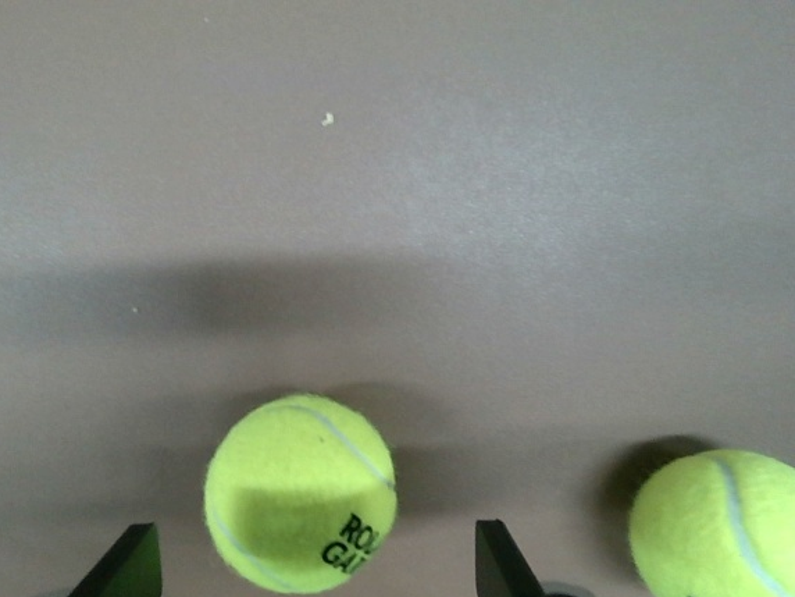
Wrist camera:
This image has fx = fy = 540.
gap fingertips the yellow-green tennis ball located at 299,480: 16 millimeters
